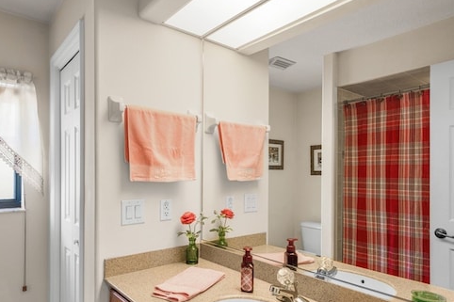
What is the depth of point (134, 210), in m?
1.548
